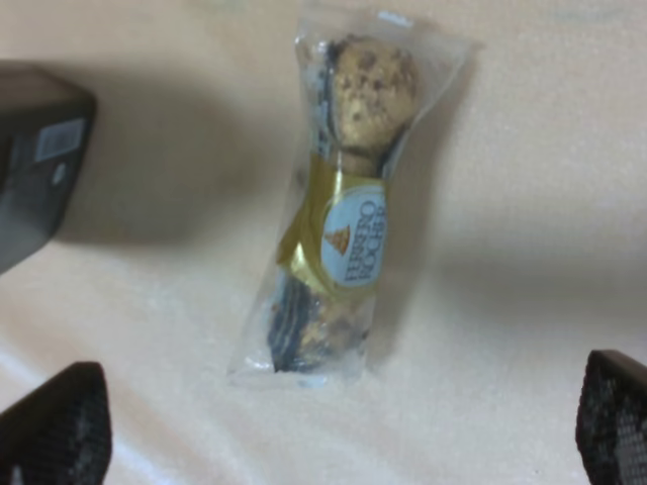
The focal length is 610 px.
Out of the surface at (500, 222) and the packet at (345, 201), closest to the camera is the packet at (345, 201).
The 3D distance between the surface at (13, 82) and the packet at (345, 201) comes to 0.107 m.
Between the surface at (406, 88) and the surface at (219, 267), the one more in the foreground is the surface at (406, 88).
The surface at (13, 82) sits 0.189 m from the camera.
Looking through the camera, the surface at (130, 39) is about 0.217 m away.
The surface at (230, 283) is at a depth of 0.244 m.
